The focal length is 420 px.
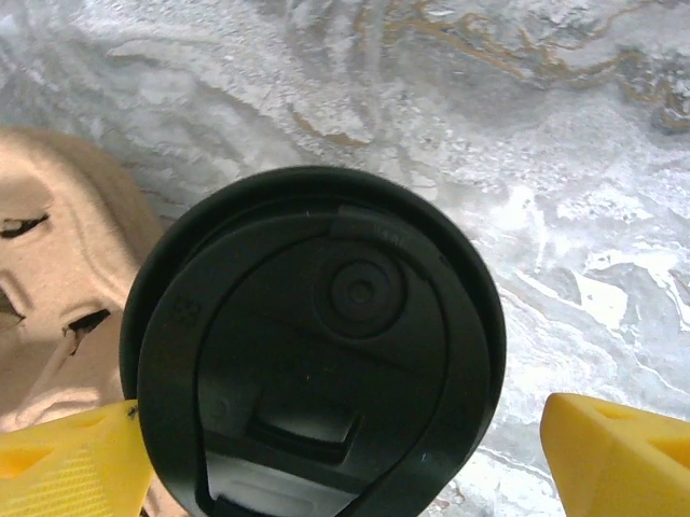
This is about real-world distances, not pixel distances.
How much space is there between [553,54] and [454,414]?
17.6 cm

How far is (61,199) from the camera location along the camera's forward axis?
129 millimetres

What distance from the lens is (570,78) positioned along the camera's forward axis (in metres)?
0.190

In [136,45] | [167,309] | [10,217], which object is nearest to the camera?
[167,309]

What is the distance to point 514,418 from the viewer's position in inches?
8.99

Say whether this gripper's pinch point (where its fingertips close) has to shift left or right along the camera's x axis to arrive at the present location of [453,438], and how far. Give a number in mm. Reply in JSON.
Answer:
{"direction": "right", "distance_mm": 21}

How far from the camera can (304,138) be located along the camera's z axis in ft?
0.632

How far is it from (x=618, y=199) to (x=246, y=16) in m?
0.193

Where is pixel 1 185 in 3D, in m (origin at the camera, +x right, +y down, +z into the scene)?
(-0.107, -0.023, 0.130)

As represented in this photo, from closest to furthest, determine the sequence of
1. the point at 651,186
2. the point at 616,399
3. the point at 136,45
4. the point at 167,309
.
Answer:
the point at 167,309
the point at 136,45
the point at 651,186
the point at 616,399

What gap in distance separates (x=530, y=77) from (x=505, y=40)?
0.066ft

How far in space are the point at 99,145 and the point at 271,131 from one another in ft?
0.258

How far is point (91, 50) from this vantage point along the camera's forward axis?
18.1cm

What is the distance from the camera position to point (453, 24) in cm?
18.4

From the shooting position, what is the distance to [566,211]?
8.01 inches

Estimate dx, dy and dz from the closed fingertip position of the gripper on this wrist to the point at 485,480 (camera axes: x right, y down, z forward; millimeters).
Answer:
(78, 91, 143)

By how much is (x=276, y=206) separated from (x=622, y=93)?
0.190 meters

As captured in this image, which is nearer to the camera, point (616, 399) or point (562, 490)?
point (562, 490)

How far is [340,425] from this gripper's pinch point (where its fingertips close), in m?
0.009

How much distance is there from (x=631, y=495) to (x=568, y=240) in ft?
0.530

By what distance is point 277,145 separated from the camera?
193 mm

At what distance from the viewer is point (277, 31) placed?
0.182 m

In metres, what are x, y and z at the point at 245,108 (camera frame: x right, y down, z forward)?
(-0.046, -0.068, 0.189)

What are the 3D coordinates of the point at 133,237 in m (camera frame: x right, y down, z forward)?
(-0.069, -0.007, 0.136)

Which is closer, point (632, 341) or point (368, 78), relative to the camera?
point (368, 78)

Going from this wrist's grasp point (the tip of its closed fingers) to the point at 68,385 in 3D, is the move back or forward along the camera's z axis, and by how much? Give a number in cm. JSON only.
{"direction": "forward", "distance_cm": 5.6}

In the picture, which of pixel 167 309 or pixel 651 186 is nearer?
pixel 167 309
